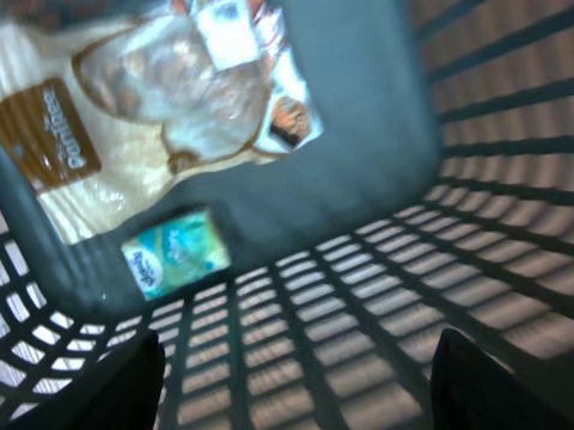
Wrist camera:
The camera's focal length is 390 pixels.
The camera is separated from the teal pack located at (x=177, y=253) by 30.7 centimetres.
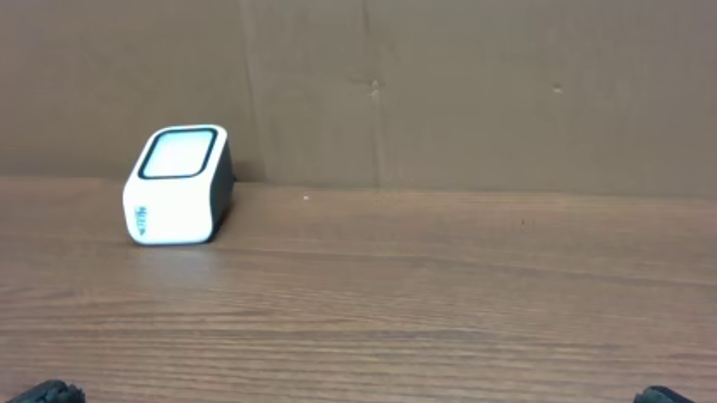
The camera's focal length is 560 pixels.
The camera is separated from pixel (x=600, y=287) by 43.6 centimetres.
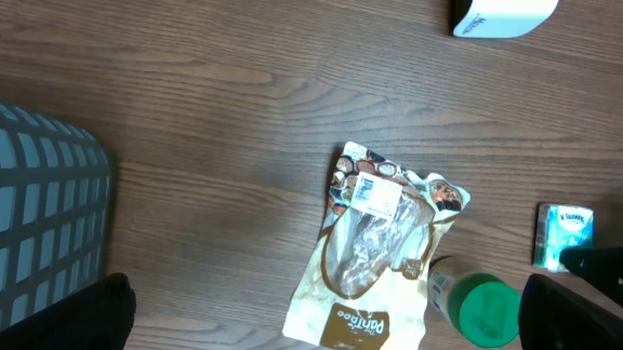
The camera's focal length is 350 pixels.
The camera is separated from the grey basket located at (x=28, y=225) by 21.9 centimetres.
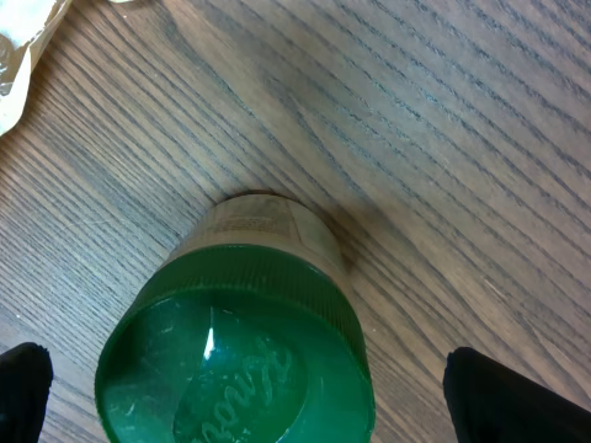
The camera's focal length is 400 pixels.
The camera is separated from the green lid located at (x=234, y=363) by 8.7 centimetres.
